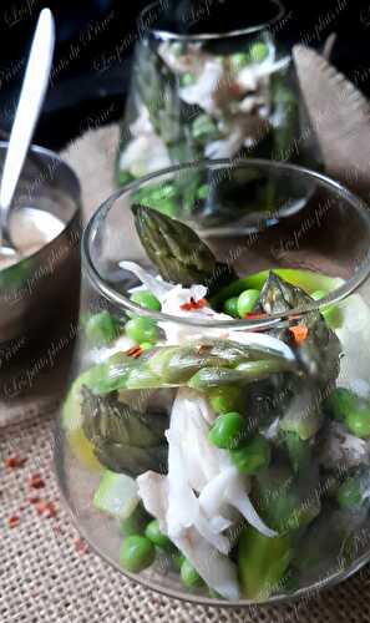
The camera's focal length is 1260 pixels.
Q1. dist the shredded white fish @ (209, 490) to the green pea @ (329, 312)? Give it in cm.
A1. 5.2 centimeters

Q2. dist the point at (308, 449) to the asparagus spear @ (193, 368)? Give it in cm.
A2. 3.5 centimeters

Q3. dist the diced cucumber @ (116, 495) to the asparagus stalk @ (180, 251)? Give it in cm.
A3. 7.5 centimeters

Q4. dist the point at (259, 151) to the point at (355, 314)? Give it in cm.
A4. 17.3 centimeters

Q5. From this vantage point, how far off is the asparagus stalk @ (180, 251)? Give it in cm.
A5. 36.0 centimeters

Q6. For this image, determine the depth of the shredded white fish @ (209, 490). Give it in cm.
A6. 30.4 centimeters

